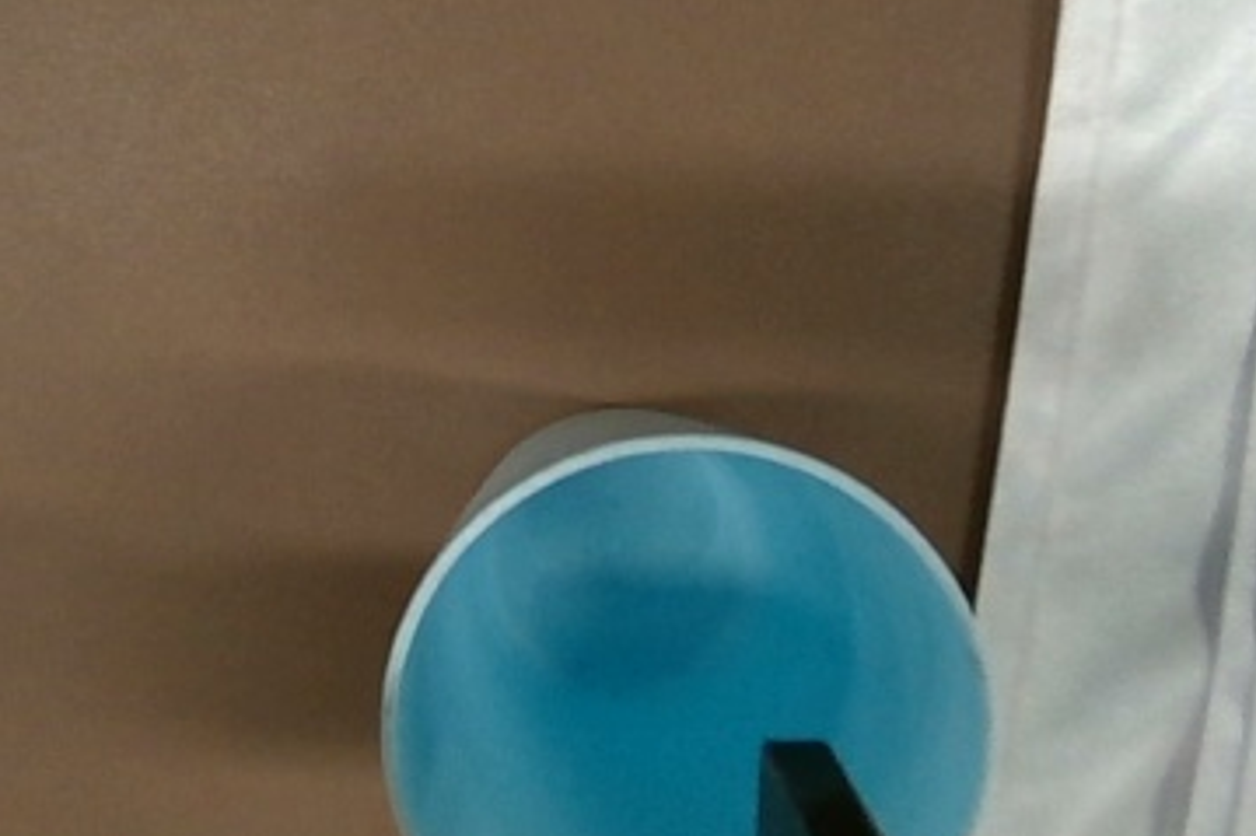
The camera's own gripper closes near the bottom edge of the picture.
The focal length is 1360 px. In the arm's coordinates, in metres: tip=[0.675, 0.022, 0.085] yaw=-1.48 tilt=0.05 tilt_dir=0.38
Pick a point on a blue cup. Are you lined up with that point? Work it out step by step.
Blue cup: pixel (687, 722)
Going straight down, the gripper lands at: (369, 769)
Gap right in the picture ≈ 0.051 m
Gap up in the picture ≈ -0.018 m, after correcting for the viewing angle (in raw pixels, the point is above the landing spot)
Picture right, in the arm's axes = (cos(yaw), sin(yaw)) = (cos(-1.48), sin(-1.48)) = (0.091, -0.996)
Picture up, in the arm's axes = (-sin(yaw), cos(yaw)) = (0.996, 0.091)
Move = gap right * picture right + gap up * picture up = 0.051 * (0.091, -0.996) + (-0.018) * (0.996, 0.091) = (-0.013, -0.052) m
New position = tip + move = (0.675, 0.022) + (-0.013, -0.052) = (0.662, -0.030) m
Length of the move = sqrt((-0.013)^2 + (-0.052)^2) = 0.054 m
Lined up (within 0.02 m)? 0.054 >= 0.02, so no
